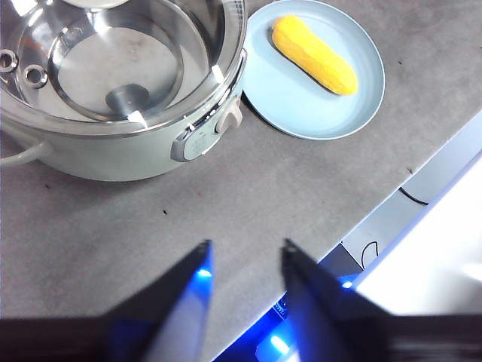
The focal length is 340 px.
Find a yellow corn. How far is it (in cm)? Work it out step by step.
Position in the image: (294, 38)
Endpoints: (276, 22), (353, 93)
Span in pixels = sqrt((353 - 276)^2 + (93 - 22)^2) = 105 px
Actual span: about 13.4 cm
Distance from the camera = focal length * actual span / span in pixels = 340 * 13.4 / 105 = 43.4 cm
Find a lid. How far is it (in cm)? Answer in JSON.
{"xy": [117, 67], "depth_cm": 38.2}
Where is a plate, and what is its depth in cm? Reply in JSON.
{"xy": [291, 101], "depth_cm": 43.7}
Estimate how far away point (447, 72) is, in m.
0.504
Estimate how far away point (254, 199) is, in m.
0.402
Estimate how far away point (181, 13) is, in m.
0.375
